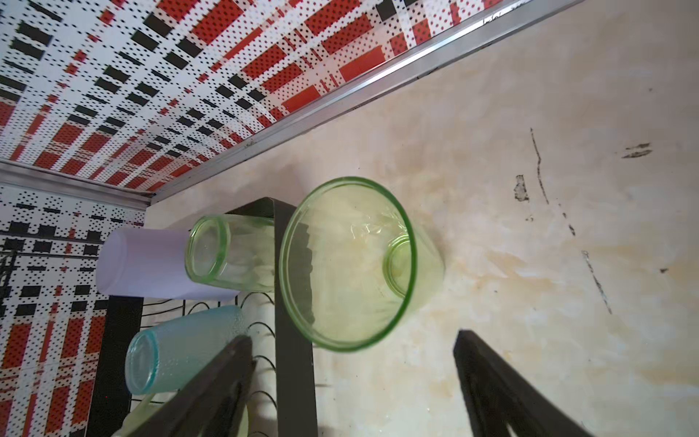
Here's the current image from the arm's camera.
Is the rack at column 295, row 359 on the left or right of the gripper as seen in the photo?

Left.

How far are the gripper fingertips from the teal tumbler at column 178, row 352?

24.6 centimeters.

how far forward along the tool axis is the rack at column 295, row 359 relative to the finger tips

9.3 centimeters.

